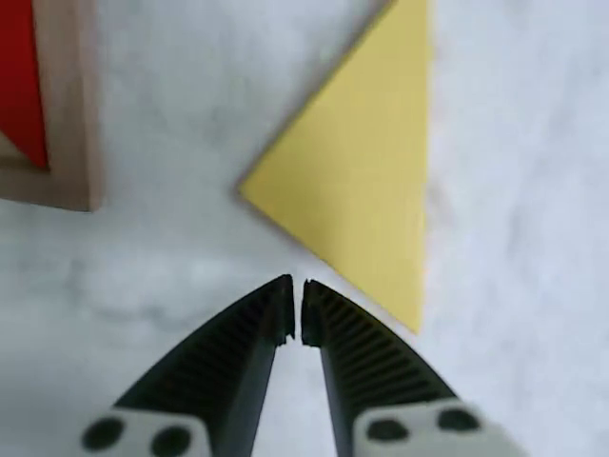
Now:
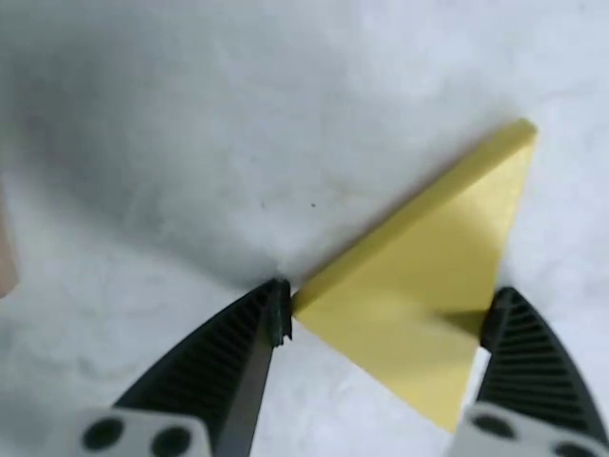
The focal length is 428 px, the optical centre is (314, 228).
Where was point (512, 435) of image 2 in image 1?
on the gripper
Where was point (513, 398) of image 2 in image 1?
on the gripper
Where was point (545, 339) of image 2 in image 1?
on the gripper
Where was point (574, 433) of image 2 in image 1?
on the gripper
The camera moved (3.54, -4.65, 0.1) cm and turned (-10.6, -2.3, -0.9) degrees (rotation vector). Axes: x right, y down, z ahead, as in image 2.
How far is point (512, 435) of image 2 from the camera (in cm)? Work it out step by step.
Match in image 1: it moves with the camera, so can't triangulate
Depth by eye ~ 7.4 cm
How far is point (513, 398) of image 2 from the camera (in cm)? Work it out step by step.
Match in image 1: it moves with the camera, so can't triangulate
Depth by eye ~ 8.6 cm
